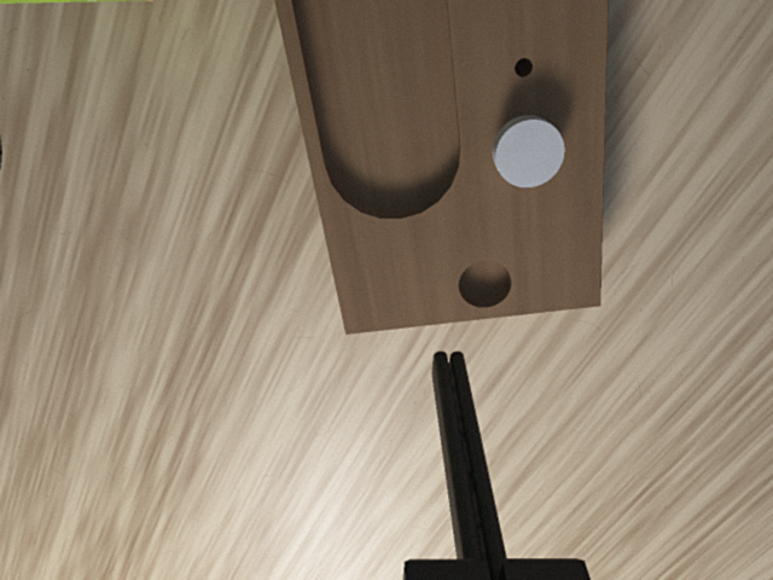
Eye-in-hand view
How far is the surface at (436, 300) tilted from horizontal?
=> 0 deg.
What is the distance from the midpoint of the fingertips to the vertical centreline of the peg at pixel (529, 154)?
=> 5 centimetres.
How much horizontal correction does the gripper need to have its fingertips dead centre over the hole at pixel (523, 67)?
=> 7 centimetres.
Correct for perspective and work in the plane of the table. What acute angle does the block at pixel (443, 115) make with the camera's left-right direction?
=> 82 deg.
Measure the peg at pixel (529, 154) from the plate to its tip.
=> 1 centimetre.
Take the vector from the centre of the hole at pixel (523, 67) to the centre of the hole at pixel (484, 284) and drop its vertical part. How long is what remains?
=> 9 centimetres.
